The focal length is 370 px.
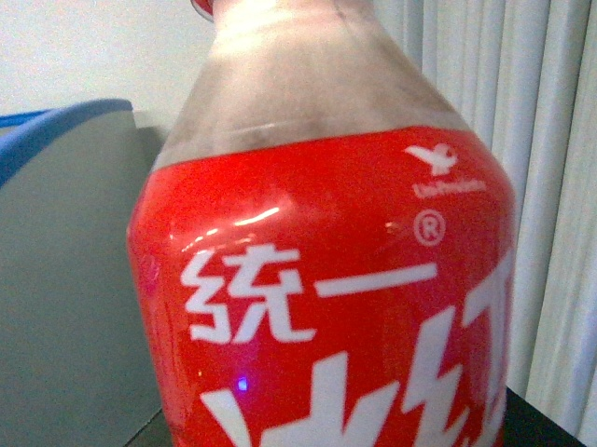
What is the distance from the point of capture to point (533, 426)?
65 mm

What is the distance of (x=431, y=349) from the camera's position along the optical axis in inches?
2.43

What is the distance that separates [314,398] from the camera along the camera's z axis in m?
0.06

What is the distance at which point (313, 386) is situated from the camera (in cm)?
5.8

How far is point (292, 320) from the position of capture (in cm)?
5.7

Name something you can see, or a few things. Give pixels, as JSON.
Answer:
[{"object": "drink", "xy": [326, 279]}]

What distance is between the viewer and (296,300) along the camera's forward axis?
2.23 inches
